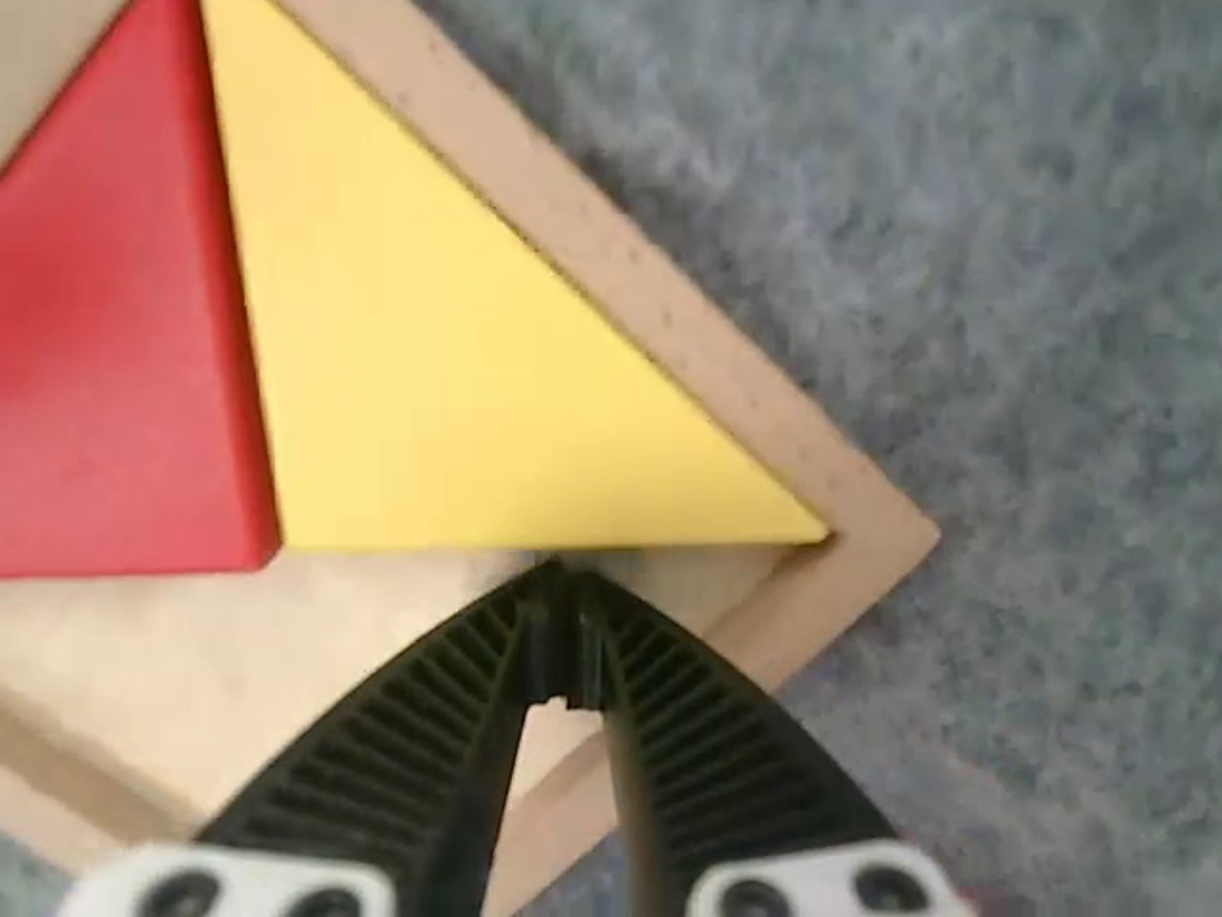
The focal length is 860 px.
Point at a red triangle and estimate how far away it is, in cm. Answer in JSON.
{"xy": [134, 453], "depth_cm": 10.5}
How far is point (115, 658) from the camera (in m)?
0.124
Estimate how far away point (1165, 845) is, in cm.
14.3
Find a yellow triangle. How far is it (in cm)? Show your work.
Location: (455, 402)
Edges: (281, 515), (530, 251)
Apparent size = sqrt((530 - 281)**2 + (515 - 251)**2) = 363 px
Real size ~ 4.5 cm
Depth = focal length * real size / apparent size = 860 * 4.5 / 363 = 10.7 cm
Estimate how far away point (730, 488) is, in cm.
10.9
